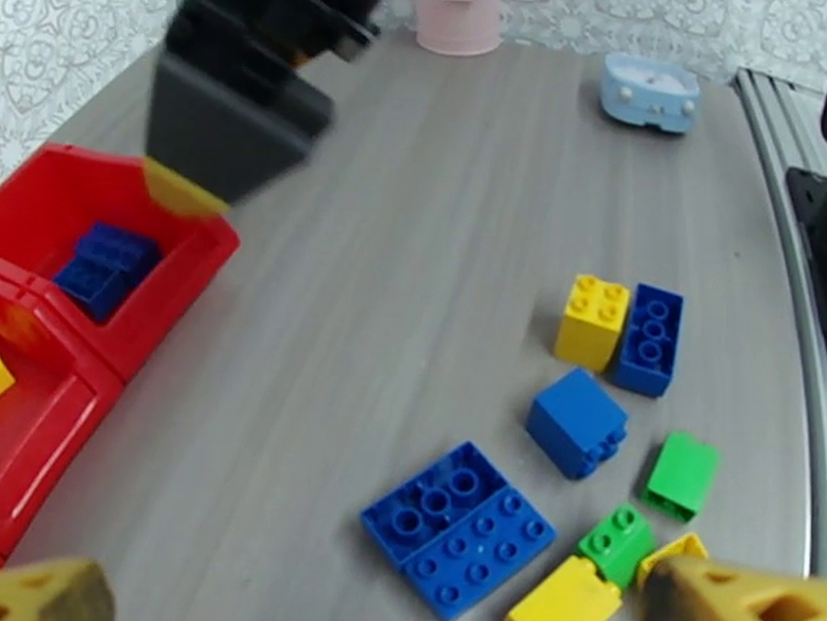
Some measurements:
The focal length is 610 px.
### Quick one: tapping the green lego at (675, 489) to move it nearer the blue brick at (453, 530). left or right side, as seen in the image?
Right.

### Say the yellow brick at (570, 602) is blown leftward. Does it drift toward the edge or the middle of the image?
The middle.

### If you flipped this picture across its horizontal axis, on which side of the blue brick at (453, 530) would the green lego at (675, 489) be: left or right?
Right.

